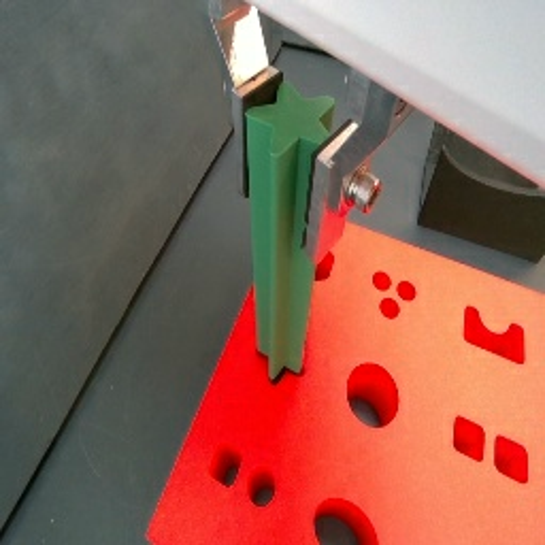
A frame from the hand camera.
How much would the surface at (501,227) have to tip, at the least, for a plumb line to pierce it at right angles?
~89 degrees
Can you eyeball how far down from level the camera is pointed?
~53 degrees
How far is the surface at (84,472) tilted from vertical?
~90 degrees
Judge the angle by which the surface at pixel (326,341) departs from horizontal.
~2 degrees
